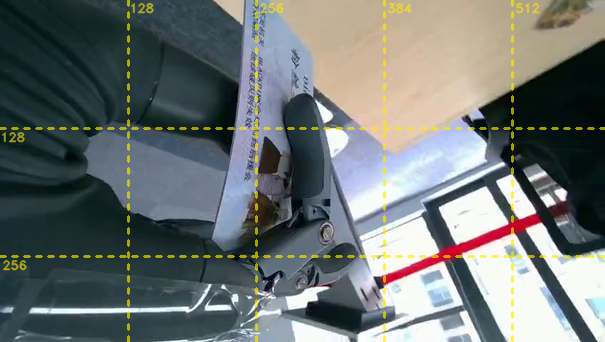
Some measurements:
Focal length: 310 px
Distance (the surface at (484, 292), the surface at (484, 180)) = 3.5 feet
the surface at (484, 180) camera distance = 10.2 feet
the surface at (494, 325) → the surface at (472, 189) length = 4.1 feet
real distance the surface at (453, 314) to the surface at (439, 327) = 0.6 feet
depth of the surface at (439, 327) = 9.8 feet
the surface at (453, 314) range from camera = 9.7 feet
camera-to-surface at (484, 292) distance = 9.1 feet
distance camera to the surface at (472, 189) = 10.2 feet
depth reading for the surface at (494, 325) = 8.7 feet
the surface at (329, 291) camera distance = 3.7 feet
